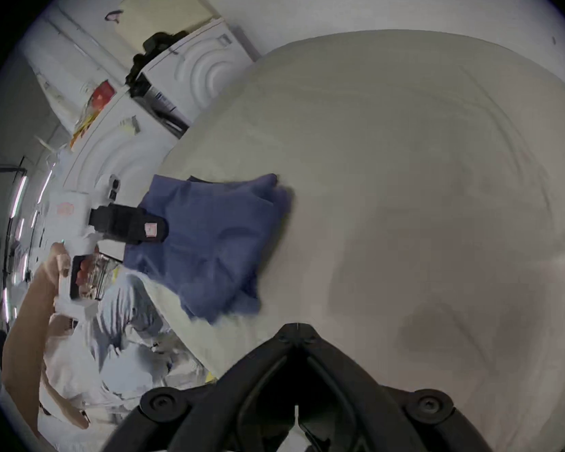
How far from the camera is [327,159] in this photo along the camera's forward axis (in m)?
0.214

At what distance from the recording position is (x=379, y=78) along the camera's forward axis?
9.56 inches

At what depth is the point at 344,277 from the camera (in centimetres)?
15.5

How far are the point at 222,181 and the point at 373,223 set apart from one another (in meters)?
0.244

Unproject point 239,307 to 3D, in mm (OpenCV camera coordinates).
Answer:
(-48, 88, 196)

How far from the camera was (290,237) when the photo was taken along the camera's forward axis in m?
0.197

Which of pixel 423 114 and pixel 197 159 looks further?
pixel 197 159

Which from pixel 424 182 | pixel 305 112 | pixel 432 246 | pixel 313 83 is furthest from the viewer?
pixel 313 83

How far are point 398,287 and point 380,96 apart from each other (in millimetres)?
262

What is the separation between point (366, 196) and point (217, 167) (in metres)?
0.272

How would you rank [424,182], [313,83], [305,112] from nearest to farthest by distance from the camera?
1. [424,182]
2. [305,112]
3. [313,83]

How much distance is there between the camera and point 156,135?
60.7cm

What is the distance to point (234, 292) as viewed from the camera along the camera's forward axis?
7.78 inches

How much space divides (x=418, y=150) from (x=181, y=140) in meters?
0.669

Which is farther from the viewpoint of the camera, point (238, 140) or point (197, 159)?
point (197, 159)

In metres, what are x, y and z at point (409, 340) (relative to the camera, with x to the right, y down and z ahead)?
(0.099, 0.089, 0.111)

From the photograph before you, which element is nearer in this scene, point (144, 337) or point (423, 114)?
point (423, 114)

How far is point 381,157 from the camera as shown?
0.180 metres

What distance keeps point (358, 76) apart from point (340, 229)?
309mm

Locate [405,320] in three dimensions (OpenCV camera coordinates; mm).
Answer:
(96, 74, 119)

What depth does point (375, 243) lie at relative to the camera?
0.496 feet

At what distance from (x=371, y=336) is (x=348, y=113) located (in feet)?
0.882

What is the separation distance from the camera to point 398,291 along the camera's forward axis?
0.423 feet
